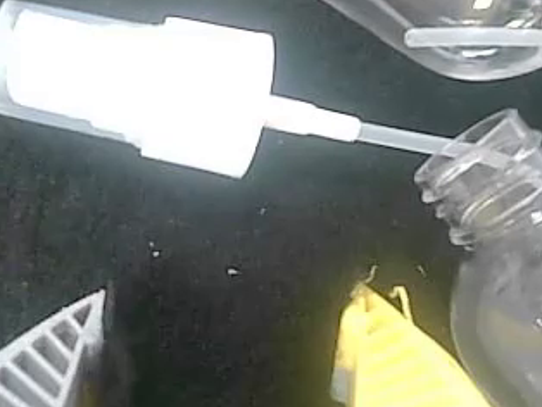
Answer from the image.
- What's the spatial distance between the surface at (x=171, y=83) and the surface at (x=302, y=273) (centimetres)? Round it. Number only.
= 4
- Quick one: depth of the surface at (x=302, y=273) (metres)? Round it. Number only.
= 0.15
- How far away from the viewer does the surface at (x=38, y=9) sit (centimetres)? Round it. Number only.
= 14
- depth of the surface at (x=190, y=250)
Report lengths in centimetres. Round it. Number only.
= 15
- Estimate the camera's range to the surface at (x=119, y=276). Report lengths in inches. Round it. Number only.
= 6
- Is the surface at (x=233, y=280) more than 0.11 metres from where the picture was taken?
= yes
